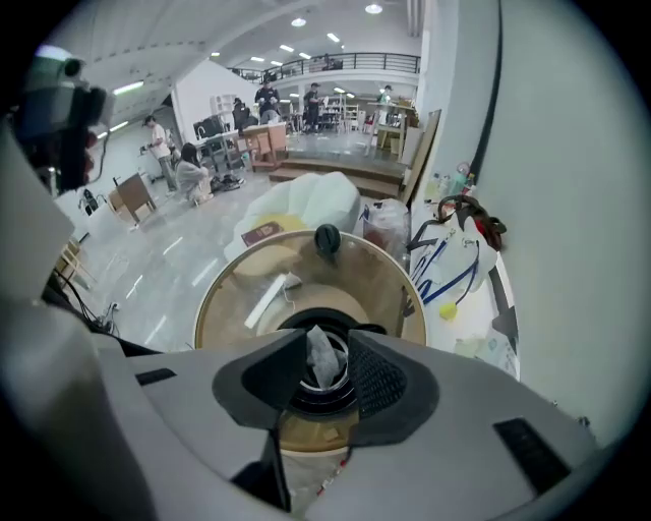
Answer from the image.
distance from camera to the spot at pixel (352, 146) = 248.2 centimetres
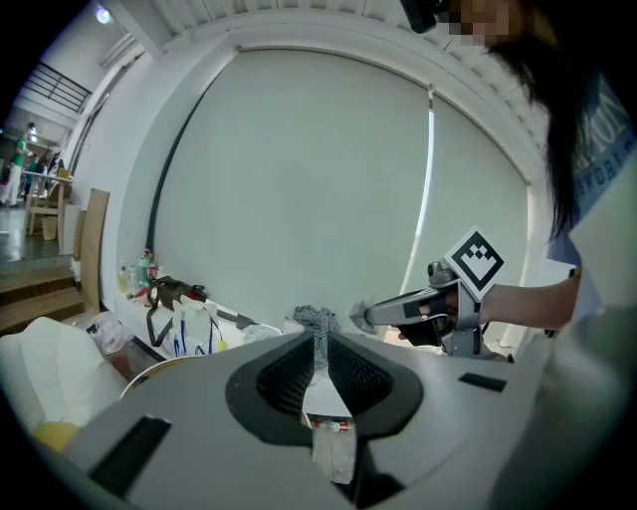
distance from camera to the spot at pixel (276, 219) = 73.0 centimetres
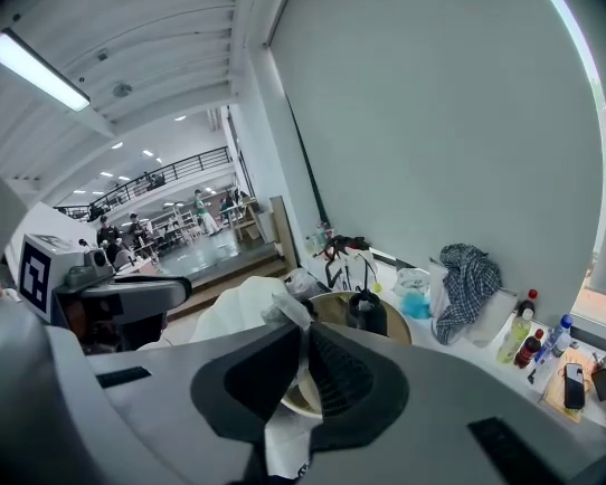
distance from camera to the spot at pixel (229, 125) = 463.3 centimetres
